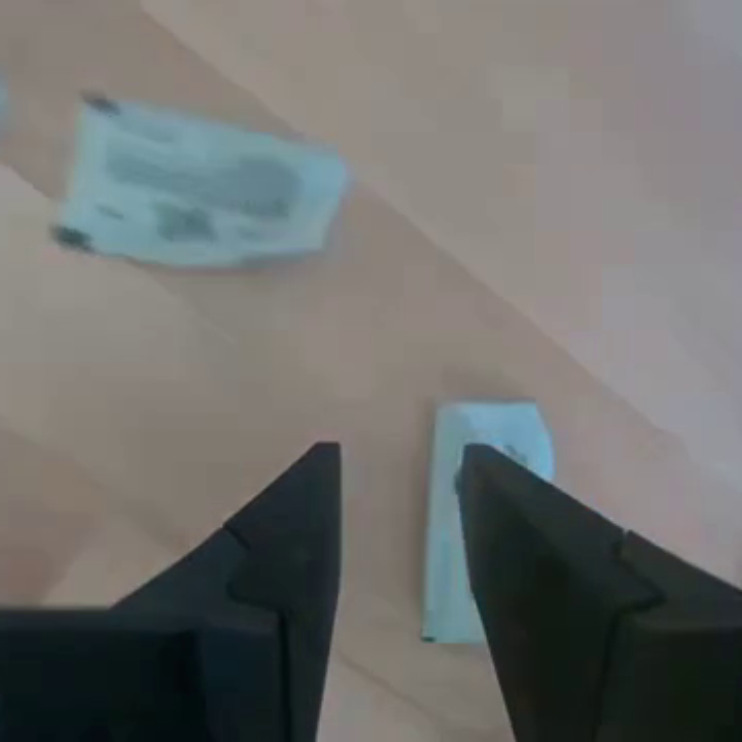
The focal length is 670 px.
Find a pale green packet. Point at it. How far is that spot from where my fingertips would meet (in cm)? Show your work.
Where the fingertips would meet: pixel (403, 484), depth: about 10.9 cm
Pale green packet: pixel (198, 194), depth: about 14.3 cm
Forward = object depth - fingertip depth = 14.3 - 10.9 = 3.4 cm
Right of the fingertips: about -4.1 cm
Down from the fingertips: about -5.6 cm
Total distance = sqrt(forward^2 + right^2 + down^2) = sqrt(3.4^2 + (-4.1)^2 + (-5.6)^2) = 7.7 cm
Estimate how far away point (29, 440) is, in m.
0.138
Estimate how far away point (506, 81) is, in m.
0.154
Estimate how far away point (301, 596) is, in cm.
6.9
